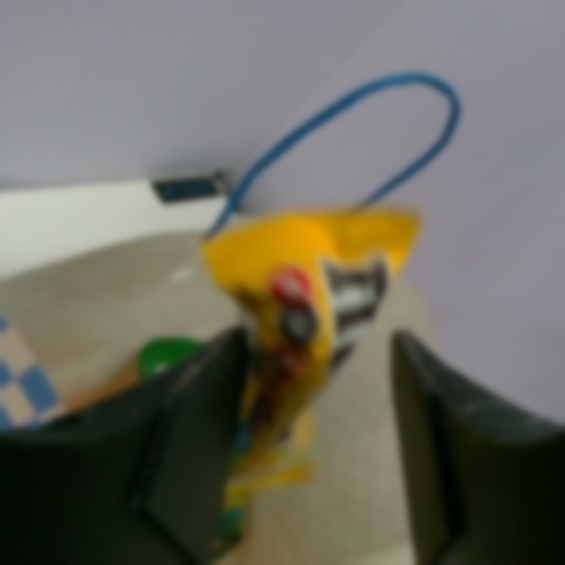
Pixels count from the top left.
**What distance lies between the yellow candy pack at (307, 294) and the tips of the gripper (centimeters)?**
3.7

